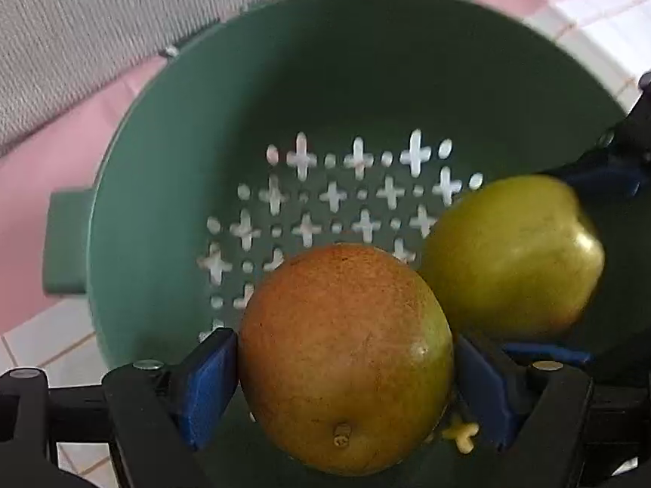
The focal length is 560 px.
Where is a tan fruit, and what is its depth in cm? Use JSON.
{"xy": [347, 362], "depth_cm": 11.8}
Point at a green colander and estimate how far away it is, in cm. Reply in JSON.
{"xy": [322, 116], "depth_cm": 25.8}
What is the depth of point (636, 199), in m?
0.197
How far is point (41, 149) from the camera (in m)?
0.264
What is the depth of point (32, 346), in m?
0.218
